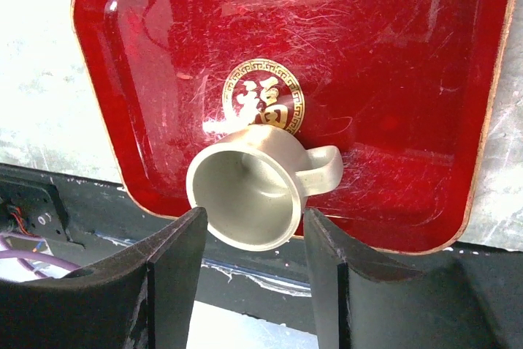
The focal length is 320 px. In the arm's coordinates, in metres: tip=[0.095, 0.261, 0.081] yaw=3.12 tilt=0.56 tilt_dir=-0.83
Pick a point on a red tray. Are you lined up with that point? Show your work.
Red tray: pixel (391, 61)
Going straight down, the gripper lands at: (302, 156)
Error right in the image ≈ 0.045 m
Error up in the image ≈ 0.061 m
Image right, in the arm's axes = (cos(yaw), sin(yaw)) = (cos(3.12), sin(3.12)) = (-1.000, 0.022)
Image up, in the arm's axes = (-sin(yaw), cos(yaw)) = (-0.022, -1.000)
Move = error right × image right + error up × image up = 0.045 × (-1.000, 0.022) + 0.061 × (-0.022, -1.000) = (-0.046, -0.060) m
New position = tip + move = (0.095, 0.261) + (-0.046, -0.060) = (0.049, 0.201) m
Length of the move = √((-0.046)² + (-0.060)²) = 0.076 m
Lined up (within 0.02 m)? 0.076 ≥ 0.02, so no
